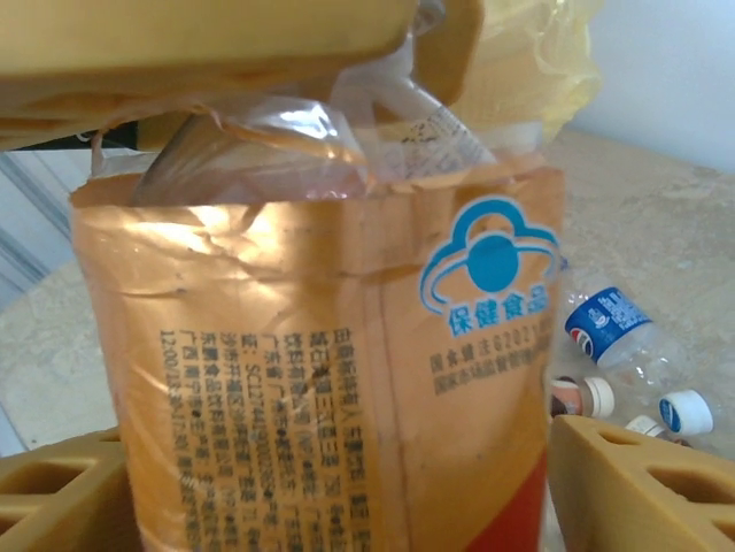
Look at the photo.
Q: To be centred horizontally in the shot, must the white-capped bottle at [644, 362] move to the right or to the left?
A: Left
Q: which way should the gripper go, right or left, to give the pale blue label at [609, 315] more room?
A: Left
Q: Would the gripper's fingertips pass the pale blue label on a forward move of 20 centimetres?
A: No
